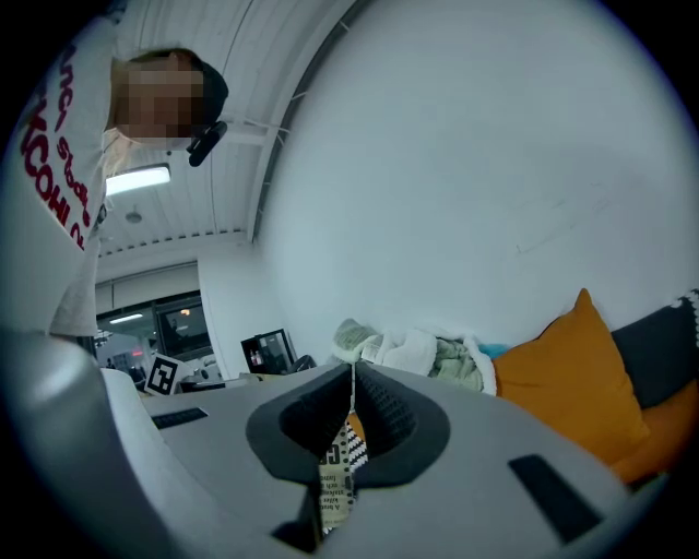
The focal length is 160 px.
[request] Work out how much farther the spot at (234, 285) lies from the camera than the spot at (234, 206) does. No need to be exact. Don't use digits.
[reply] thirty-five centimetres
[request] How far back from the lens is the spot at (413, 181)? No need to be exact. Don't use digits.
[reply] fifty-three centimetres
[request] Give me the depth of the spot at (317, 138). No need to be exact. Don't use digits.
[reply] ninety centimetres
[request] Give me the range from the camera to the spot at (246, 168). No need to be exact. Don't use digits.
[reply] one hundred forty-seven centimetres
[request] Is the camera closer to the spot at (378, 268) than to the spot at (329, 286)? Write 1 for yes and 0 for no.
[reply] 1
